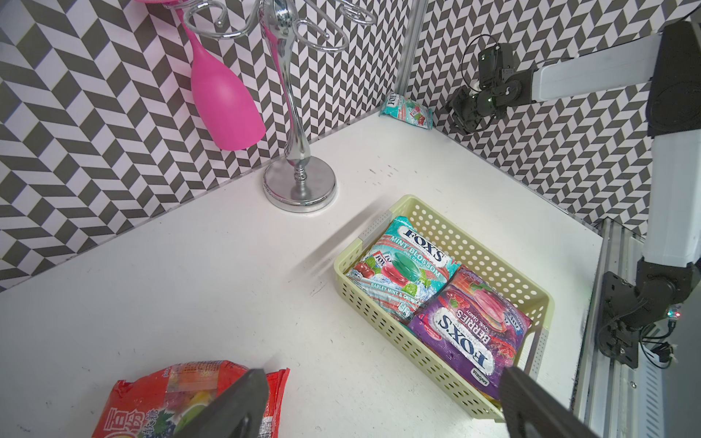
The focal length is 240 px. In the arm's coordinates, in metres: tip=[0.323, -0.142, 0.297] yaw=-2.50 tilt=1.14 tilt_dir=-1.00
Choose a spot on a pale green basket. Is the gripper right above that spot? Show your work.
Pale green basket: pixel (379, 321)
Spot straight below the gripper: (335, 419)
Gap right in the image: about 0.054 m
Gap up in the image: about 0.107 m
Image right, in the arm's axes = (cos(yaw), sin(yaw)) = (cos(-2.50), sin(-2.50)) = (-0.801, -0.598)
Image up, in the arm's axes = (-sin(yaw), cos(yaw)) = (0.598, -0.801)
Move = gap right * image right + gap up * image up = 0.054 * (-0.801, -0.598) + 0.107 * (0.598, -0.801) = (0.021, -0.118) m
New position = tip + move = (0.323, -0.142) + (0.021, -0.118) = (0.344, -0.260) m
Length of the move = sqrt(0.021^2 + (-0.118)^2) = 0.120 m
Lined up (within 0.02 m)? 0.120 >= 0.02, so no
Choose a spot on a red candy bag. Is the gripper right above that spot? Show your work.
Red candy bag: pixel (152, 397)
Spot straight below the gripper: (335, 419)
Gap right in the image: about -0.192 m
Gap up in the image: about 0.012 m
Image right, in the arm's axes = (cos(yaw), sin(yaw)) = (cos(-2.50), sin(-2.50)) = (-0.801, -0.598)
Image up, in the arm's axes = (-sin(yaw), cos(yaw)) = (0.598, -0.801)
Move = gap right * image right + gap up * image up = -0.192 * (-0.801, -0.598) + 0.012 * (0.598, -0.801) = (0.161, 0.105) m
New position = tip + move = (0.323, -0.142) + (0.161, 0.105) = (0.484, -0.037) m
Length of the move = sqrt(0.161^2 + 0.105^2) = 0.192 m
Lined up (within 0.02 m)? 0.192 >= 0.02, so no
